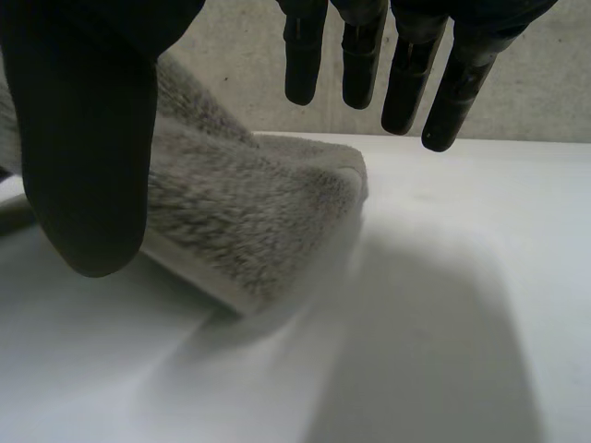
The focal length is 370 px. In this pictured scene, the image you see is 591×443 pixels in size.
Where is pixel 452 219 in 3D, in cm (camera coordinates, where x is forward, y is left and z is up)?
(25.2, -11.1, 0.0)

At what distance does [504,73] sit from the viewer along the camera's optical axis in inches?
20.94

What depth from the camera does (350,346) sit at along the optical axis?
0.457 feet

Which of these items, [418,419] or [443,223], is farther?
[443,223]

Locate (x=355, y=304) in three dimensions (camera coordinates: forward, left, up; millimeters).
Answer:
(164, -28, -39)

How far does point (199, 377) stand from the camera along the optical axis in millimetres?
129

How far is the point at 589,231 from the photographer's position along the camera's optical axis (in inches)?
8.99

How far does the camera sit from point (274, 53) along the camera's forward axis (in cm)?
65.6

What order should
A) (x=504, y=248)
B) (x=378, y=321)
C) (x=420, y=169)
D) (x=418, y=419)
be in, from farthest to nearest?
(x=420, y=169) → (x=504, y=248) → (x=378, y=321) → (x=418, y=419)

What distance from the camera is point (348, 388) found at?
0.399 feet

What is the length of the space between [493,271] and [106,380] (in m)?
0.18

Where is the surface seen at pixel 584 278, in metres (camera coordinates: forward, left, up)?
(0.177, -0.144, -0.029)

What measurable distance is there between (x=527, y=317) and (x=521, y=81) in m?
0.51

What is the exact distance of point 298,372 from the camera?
129 mm

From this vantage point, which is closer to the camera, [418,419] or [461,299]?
[418,419]

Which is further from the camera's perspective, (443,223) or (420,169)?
(420,169)

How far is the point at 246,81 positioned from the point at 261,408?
2.198 feet

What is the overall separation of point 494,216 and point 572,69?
40.5 centimetres

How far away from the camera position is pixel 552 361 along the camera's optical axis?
12.8 cm

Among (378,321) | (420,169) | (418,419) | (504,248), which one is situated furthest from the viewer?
(420,169)

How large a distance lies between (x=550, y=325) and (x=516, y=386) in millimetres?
43

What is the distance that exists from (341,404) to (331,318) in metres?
0.04

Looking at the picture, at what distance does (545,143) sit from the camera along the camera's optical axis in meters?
0.53
